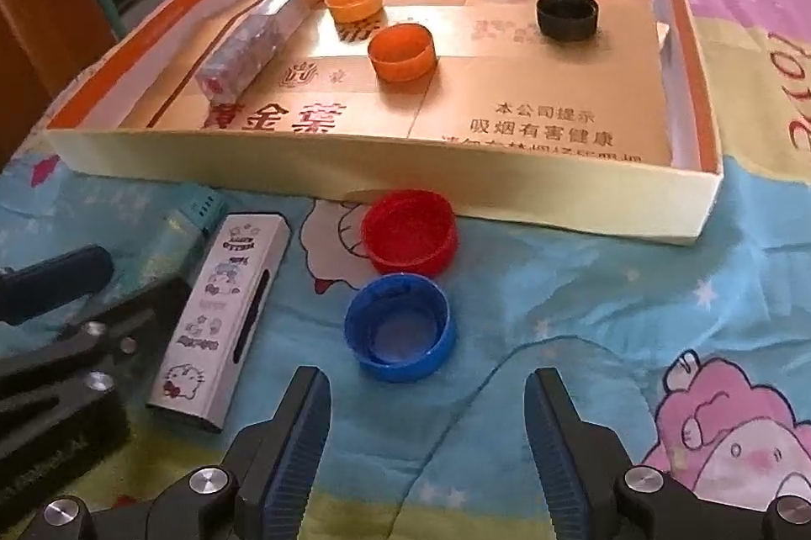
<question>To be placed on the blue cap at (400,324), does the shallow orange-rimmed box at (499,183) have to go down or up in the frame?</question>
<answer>Down</answer>
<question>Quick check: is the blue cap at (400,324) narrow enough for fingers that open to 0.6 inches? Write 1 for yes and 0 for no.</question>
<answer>0</answer>
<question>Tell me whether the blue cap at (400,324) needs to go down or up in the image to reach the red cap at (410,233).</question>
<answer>Up</answer>
